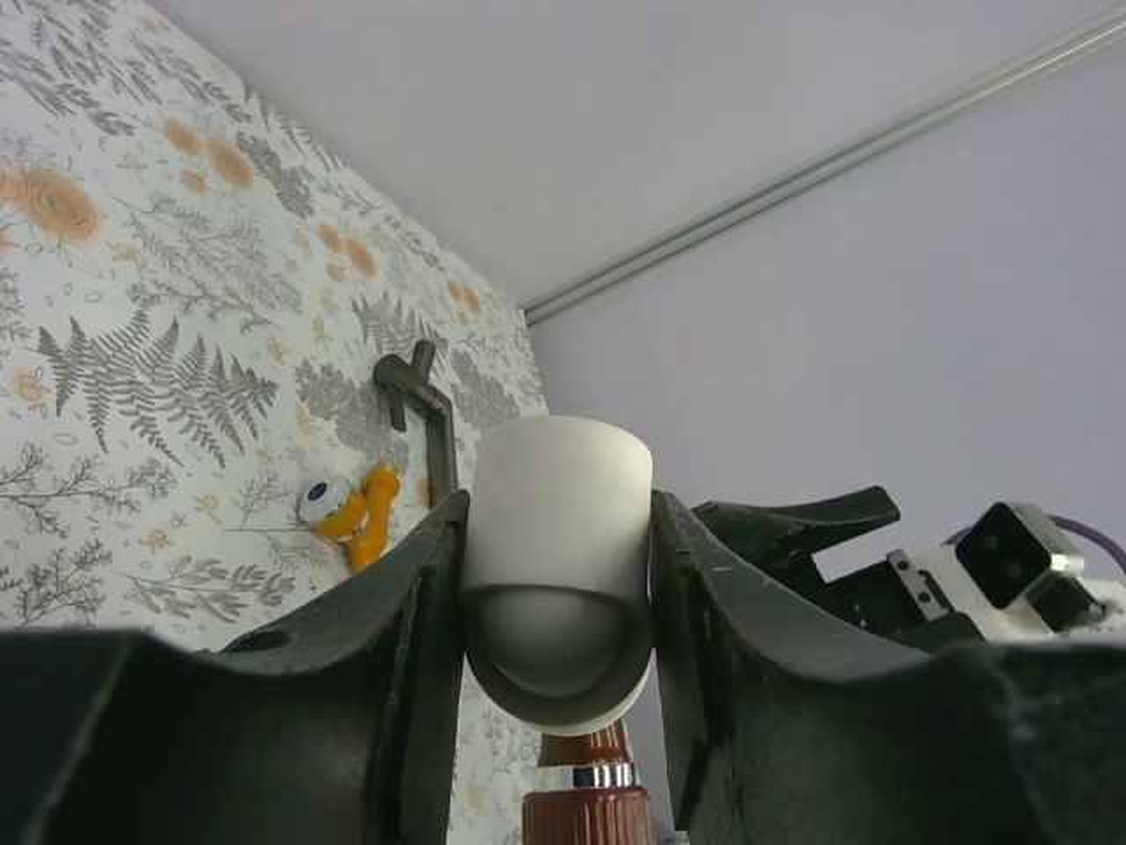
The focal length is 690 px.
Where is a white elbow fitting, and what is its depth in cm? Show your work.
Pixel: (556, 541)
Endpoints: (556, 418), (556, 733)
Size in the image = 733 - 418 = 315 px
True size: about 5.8 cm
Depth = focal length * true size / size in the image = 690 * 5.8 / 315 = 12.7 cm
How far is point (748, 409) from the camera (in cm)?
88.4
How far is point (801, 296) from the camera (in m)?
0.891
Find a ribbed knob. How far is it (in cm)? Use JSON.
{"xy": [569, 817], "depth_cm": 18.4}
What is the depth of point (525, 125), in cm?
73.6
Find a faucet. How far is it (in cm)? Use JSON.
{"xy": [405, 382], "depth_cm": 60.2}
